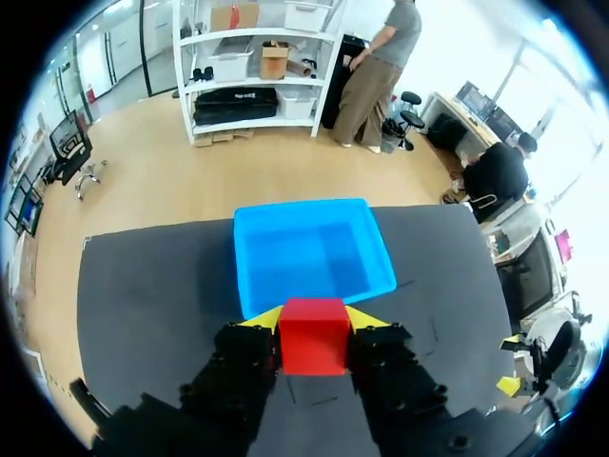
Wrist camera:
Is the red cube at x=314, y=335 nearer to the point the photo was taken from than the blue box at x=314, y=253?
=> Yes.
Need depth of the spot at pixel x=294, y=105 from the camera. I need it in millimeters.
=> 1374 mm.
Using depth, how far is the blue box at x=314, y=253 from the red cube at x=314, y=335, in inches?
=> 10.5 in.
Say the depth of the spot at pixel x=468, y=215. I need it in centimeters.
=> 52.5 cm.
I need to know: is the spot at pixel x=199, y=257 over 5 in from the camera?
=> Yes.
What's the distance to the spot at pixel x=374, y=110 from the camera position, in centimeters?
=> 138.7 cm.
